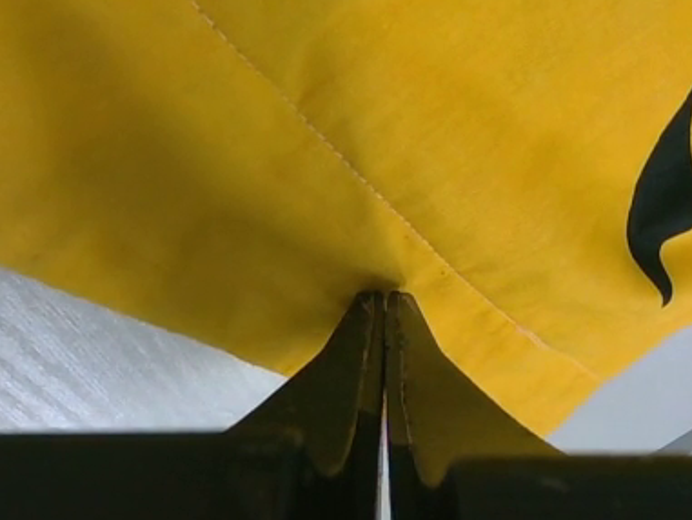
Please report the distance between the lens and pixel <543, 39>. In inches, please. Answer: 4.6 inches
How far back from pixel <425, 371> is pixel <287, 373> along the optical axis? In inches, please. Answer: 2.1 inches
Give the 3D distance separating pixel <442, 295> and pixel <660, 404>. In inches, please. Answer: 6.7 inches
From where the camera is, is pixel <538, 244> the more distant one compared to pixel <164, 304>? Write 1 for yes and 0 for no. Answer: 1
